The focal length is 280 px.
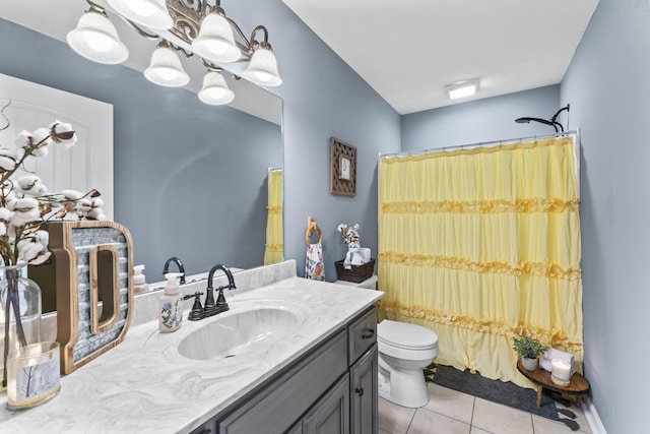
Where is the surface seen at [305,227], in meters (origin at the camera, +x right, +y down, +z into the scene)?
(-0.13, 0.07, 1.86)

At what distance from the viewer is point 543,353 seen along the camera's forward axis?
1901 mm

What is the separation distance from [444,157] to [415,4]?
3.53ft

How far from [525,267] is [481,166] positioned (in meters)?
0.80

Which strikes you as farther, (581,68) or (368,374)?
(581,68)

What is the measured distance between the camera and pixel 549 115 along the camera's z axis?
9.07 ft

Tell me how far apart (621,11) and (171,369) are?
233 cm

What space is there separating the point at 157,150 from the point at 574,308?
8.43ft

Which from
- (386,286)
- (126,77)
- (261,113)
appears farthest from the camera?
(386,286)

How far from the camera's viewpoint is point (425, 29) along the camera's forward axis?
193 cm

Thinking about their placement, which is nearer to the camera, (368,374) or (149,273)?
(149,273)

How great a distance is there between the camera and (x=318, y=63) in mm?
2004

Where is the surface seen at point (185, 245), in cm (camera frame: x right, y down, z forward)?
(-57, 12, 116)

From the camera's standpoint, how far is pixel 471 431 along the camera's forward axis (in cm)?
161

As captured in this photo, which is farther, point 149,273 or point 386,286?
point 386,286

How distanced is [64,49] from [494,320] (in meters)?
2.72

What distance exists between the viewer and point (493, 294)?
2.11m

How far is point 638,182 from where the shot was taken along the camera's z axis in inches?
47.0

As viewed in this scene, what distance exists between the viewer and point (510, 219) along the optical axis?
204cm

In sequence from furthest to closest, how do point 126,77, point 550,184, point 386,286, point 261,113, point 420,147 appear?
point 420,147, point 386,286, point 550,184, point 261,113, point 126,77

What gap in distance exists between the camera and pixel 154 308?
3.34ft

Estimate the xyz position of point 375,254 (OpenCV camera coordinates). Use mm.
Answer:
(486, 363, 2730)

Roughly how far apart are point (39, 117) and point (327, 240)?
1600 millimetres
